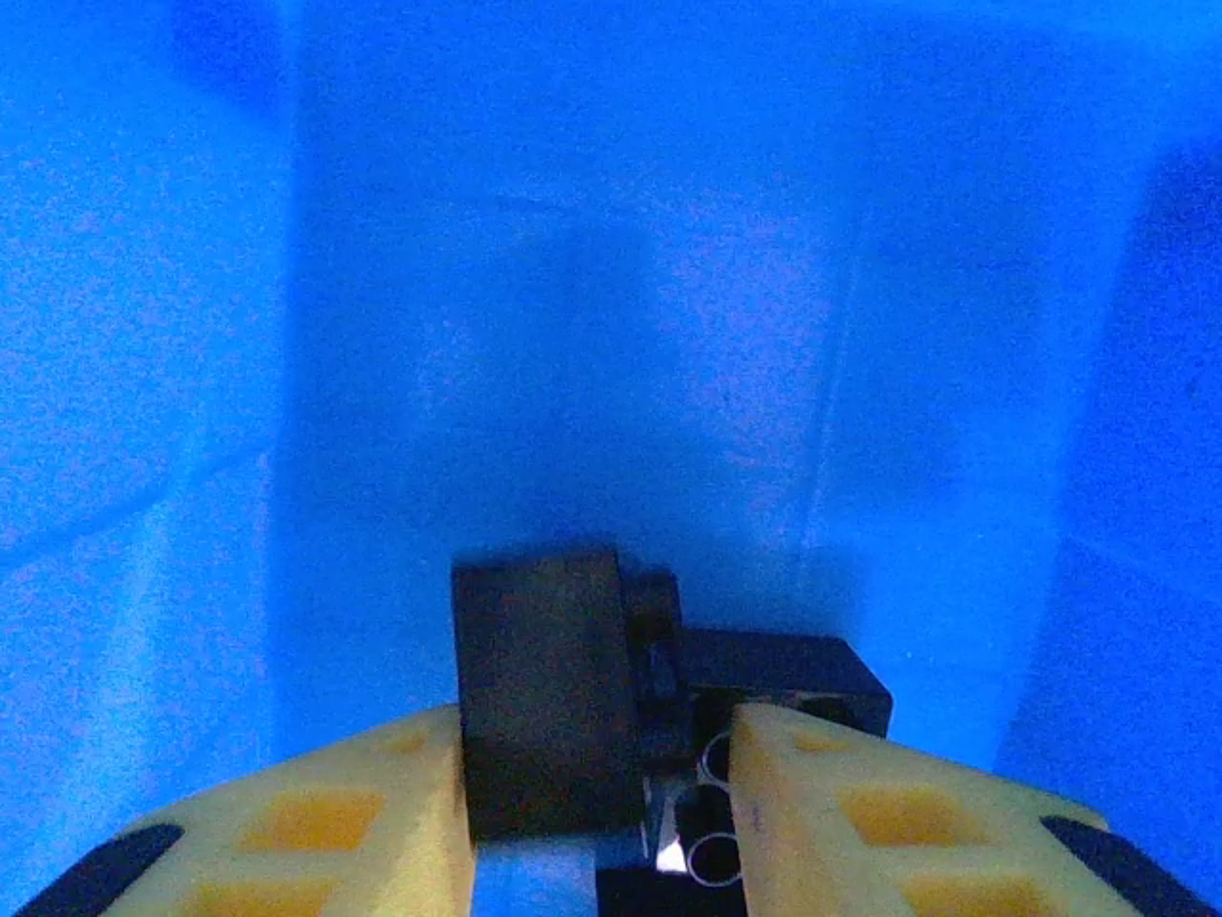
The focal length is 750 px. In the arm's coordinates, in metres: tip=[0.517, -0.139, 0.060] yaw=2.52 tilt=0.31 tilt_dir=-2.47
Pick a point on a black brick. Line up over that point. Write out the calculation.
Black brick: at (545, 698)
Where the gripper would land: (606, 744)
Gap right in the picture: about -0.008 m
Gap up in the picture: about 0.013 m
Picture right, in the arm's axes = (cos(yaw), sin(yaw)) = (cos(2.52), sin(2.52)) = (-0.813, 0.582)
Picture up, in the arm's axes = (-sin(yaw), cos(yaw)) = (-0.582, -0.813)
Move = gap right * picture right + gap up * picture up = -0.008 * (-0.813, 0.582) + 0.013 * (-0.582, -0.813) = (-0.001, -0.015) m
Goal = tip + move = (0.517, -0.139) + (-0.001, -0.015) = (0.516, -0.154) m
Distance to move = sqrt((-0.001)^2 + (-0.015)^2) = 0.015 m
Lined up already (within 0.02 m)? 0.015 < 0.02, so yes
